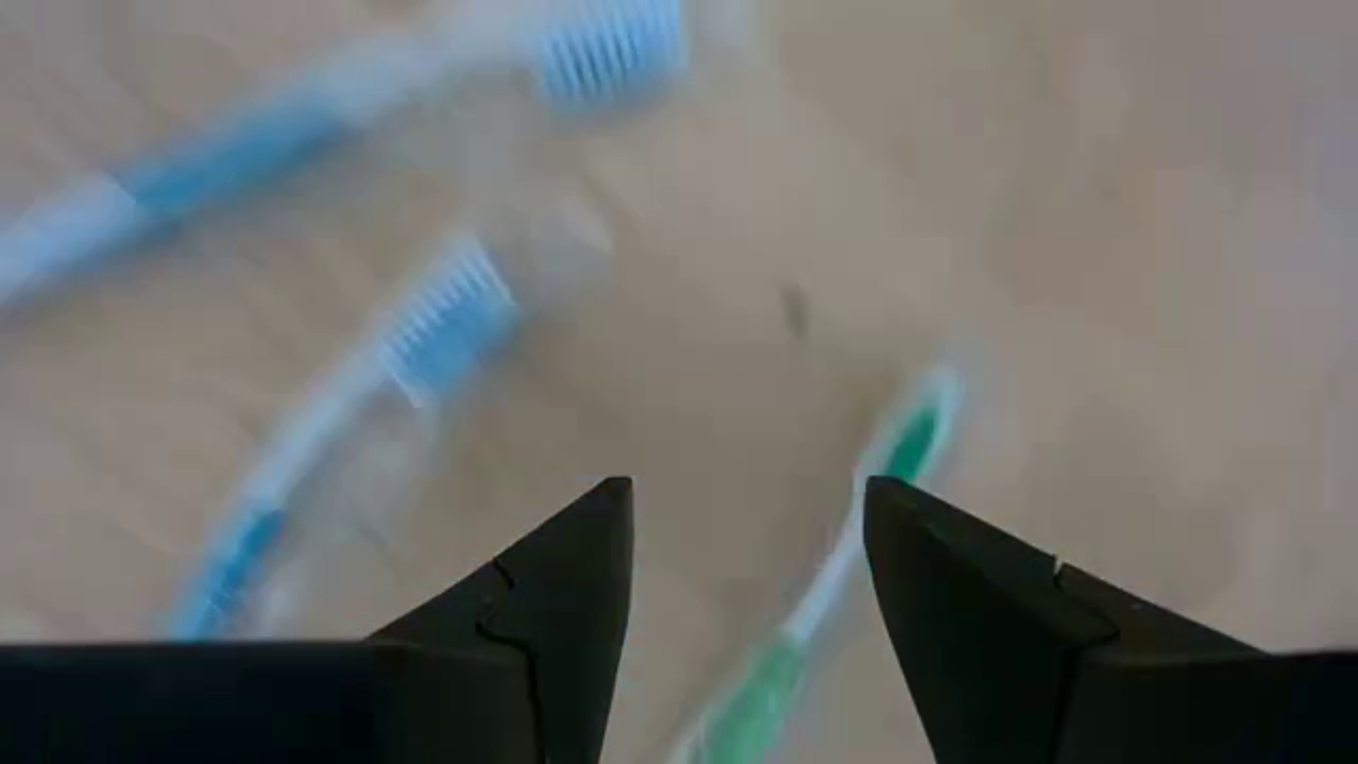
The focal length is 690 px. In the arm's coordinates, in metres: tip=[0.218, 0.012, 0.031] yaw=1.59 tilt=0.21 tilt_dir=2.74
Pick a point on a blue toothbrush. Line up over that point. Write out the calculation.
Blue toothbrush: at (425, 342)
Spot straight below the gripper: (715, 438)
Gap right in the picture ~ -0.059 m
Gap up in the picture ~ 0.022 m
Picture right, in the arm's axes = (cos(yaw), sin(yaw)) = (cos(1.59), sin(1.59)) = (-0.019, 1.000)
Picture up, in the arm's axes = (-sin(yaw), cos(yaw)) = (-1.000, -0.019)
Move = gap right * picture right + gap up * picture up = -0.059 * (-0.019, 1.000) + 0.022 * (-1.000, -0.019) = (-0.021, -0.059) m
New position = tip + move = (0.218, 0.012) + (-0.021, -0.059) = (0.197, -0.047) m
Distance to move = sqrt((-0.021)**2 + (-0.059)**2) = 0.063 m
Lined up before moving (within 0.02 m)? 0.063 >= 0.02, so no
